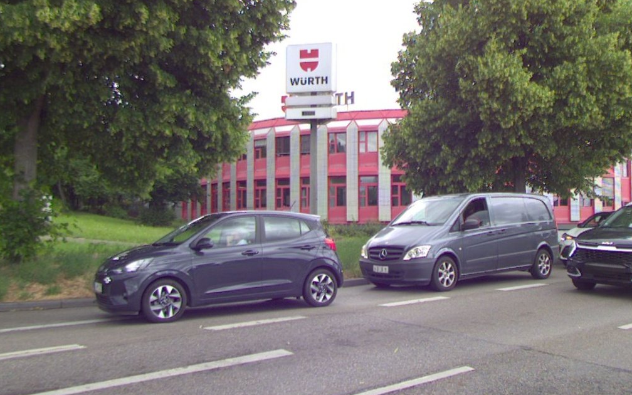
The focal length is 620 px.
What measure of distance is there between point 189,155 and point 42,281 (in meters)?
3.38

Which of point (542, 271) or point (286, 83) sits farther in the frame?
point (286, 83)

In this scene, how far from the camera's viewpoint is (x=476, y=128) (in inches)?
739

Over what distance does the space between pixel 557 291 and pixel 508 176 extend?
11.4 m

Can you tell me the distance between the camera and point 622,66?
16.5 m

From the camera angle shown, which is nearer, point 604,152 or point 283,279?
point 283,279

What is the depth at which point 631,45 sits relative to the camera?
19.0m

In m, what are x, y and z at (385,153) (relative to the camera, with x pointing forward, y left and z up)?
(21.31, -2.41, 1.45)

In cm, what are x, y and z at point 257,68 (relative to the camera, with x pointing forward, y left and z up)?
(1324, 123, 263)

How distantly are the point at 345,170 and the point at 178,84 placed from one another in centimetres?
2859

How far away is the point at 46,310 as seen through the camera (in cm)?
975

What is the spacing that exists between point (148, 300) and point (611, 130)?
18.0 metres

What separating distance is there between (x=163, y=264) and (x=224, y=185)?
39985 mm

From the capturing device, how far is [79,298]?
34.5 ft

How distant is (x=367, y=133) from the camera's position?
1580 inches

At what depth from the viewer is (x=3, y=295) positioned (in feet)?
33.6

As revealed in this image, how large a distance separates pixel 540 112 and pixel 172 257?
12.2m

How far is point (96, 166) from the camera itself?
49.0ft

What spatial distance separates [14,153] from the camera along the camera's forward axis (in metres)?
12.5

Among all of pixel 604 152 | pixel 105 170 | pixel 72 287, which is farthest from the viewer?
pixel 604 152

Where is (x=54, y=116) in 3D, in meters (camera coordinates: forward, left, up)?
(11.31, 4.67, 1.40)

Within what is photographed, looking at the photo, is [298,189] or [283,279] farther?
[298,189]

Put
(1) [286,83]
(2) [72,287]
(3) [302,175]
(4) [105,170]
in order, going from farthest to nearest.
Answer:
(3) [302,175], (1) [286,83], (4) [105,170], (2) [72,287]
